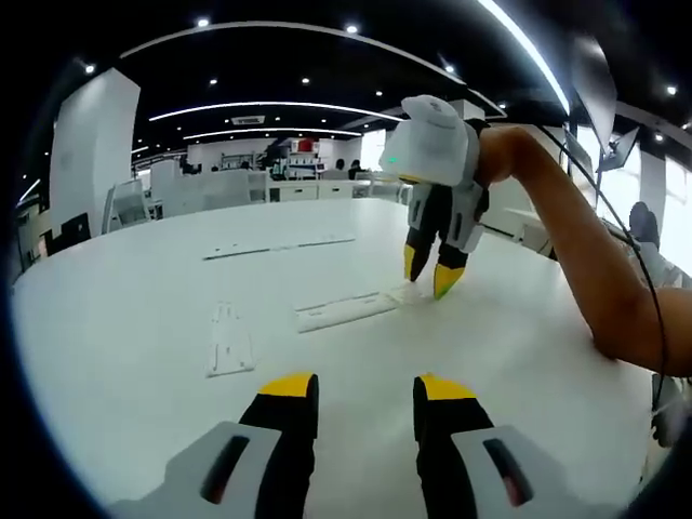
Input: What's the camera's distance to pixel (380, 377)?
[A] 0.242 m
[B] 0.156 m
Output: [B] 0.156 m
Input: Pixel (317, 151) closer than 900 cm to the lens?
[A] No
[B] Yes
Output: [B] Yes
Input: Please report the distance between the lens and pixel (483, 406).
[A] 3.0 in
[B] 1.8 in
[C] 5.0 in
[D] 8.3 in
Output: [C] 5.0 in
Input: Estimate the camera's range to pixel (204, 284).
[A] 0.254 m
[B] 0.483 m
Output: [A] 0.254 m
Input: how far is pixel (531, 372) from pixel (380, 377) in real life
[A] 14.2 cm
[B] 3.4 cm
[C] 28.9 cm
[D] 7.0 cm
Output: [A] 14.2 cm
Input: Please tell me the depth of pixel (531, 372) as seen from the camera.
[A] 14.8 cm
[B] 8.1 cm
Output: [A] 14.8 cm
